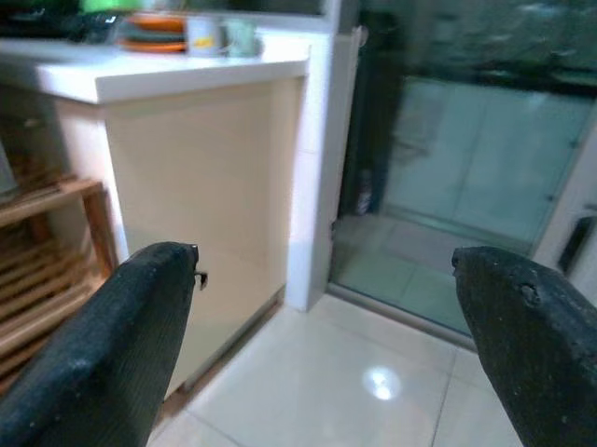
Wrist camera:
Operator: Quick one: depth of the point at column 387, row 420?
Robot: 910 millimeters.
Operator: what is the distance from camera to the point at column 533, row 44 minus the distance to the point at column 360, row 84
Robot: -173 millimeters.
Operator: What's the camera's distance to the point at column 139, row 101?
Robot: 562 millimeters.
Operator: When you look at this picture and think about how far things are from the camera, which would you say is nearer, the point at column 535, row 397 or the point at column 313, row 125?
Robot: The point at column 535, row 397.
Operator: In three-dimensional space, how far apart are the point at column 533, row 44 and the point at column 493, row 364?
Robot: 967 millimeters.
